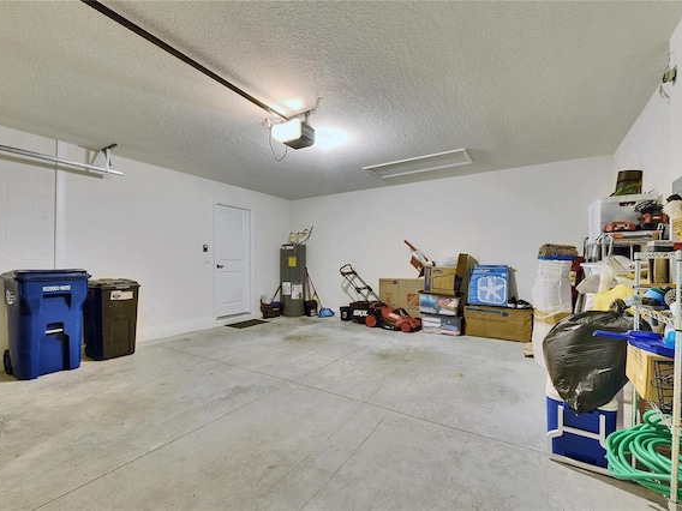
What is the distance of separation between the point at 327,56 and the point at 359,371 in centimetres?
282

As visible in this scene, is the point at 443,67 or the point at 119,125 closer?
the point at 443,67

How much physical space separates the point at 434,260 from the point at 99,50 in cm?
501

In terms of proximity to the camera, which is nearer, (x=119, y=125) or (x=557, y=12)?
(x=557, y=12)

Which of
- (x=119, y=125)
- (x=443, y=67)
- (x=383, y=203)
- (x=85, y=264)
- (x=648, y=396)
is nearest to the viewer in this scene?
(x=648, y=396)

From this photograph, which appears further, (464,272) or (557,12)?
(464,272)

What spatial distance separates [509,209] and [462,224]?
2.36 feet

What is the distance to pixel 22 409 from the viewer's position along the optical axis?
2154 mm

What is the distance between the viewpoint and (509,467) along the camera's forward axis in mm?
1660

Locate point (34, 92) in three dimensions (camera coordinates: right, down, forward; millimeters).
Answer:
(-2691, -1425, 2424)

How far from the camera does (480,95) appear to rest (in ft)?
8.76

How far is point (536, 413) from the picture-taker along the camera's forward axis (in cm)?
225

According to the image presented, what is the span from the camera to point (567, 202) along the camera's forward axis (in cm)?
441

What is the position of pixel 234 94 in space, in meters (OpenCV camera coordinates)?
(-0.94, -1.41, 2.50)

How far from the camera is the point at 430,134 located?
3488 mm

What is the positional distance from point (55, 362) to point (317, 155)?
3845 mm

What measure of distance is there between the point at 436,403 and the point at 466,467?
0.72m

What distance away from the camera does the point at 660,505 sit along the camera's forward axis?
1.41 m

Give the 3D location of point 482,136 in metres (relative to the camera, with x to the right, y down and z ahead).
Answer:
(1.66, -1.42, 3.54)

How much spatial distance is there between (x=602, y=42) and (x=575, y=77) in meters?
0.40

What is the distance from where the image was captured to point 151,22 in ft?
5.72

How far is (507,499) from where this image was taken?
143 cm

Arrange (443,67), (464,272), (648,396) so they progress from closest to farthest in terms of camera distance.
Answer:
(648,396), (443,67), (464,272)
